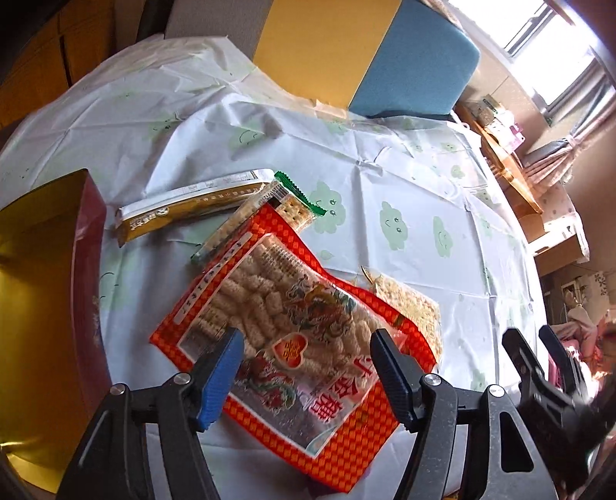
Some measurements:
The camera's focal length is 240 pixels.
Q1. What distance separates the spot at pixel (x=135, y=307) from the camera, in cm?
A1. Looks like 15.9 cm.

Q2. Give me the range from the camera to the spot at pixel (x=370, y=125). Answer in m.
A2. Close to 0.661 m.

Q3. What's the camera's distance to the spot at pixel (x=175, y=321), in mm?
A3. Roughly 155 mm.

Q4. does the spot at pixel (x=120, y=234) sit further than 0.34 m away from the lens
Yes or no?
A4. No

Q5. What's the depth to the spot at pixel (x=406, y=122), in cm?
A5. Approximately 67.4 cm.

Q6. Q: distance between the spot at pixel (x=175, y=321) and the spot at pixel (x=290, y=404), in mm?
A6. I'd say 104 mm.

